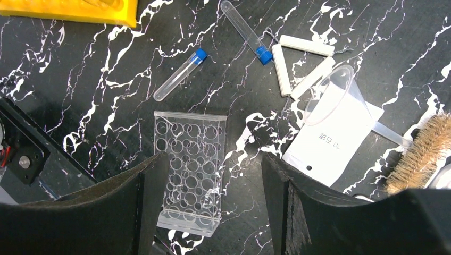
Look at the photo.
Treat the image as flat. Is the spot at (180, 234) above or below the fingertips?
The spot at (180, 234) appears below the fingertips in the image.

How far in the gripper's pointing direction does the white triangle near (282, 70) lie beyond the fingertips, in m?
Something like 0.117 m.

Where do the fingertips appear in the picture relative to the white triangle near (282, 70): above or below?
In the picture, the fingertips are below the white triangle near (282, 70).

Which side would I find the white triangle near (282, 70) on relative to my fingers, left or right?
Right, no doubt.

